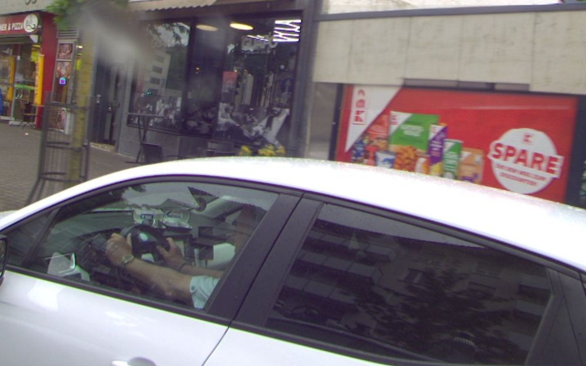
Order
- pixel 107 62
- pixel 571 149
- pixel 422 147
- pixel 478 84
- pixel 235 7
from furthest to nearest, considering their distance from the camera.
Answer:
pixel 107 62, pixel 235 7, pixel 422 147, pixel 478 84, pixel 571 149

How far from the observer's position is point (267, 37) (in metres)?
10.8

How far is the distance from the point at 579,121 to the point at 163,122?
347 inches

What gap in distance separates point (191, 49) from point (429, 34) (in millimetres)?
5897

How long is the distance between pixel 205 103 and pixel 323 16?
4070 mm

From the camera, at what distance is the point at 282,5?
10500 mm

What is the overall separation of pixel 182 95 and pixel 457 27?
8681 millimetres

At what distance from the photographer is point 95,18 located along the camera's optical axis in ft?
20.2

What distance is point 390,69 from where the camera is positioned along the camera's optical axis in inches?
343

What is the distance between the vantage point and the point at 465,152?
7860mm

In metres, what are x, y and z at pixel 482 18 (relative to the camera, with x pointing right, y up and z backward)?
(2.45, 2.06, -7.63)

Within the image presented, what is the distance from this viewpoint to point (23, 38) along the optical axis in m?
17.9

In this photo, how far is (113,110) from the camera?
15147mm

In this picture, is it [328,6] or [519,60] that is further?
[328,6]

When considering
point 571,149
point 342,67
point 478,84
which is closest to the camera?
point 571,149

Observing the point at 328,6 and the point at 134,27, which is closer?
the point at 328,6

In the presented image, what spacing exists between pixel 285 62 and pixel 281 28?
2.66m

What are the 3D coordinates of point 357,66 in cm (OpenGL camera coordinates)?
(101, 176, -920)

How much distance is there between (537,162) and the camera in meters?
7.20

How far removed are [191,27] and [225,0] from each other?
12.0 ft

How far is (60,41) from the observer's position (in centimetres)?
1820

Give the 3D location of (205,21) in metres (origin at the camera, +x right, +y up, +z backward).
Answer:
(-1.91, 3.37, -12.40)

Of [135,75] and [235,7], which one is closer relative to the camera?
[235,7]
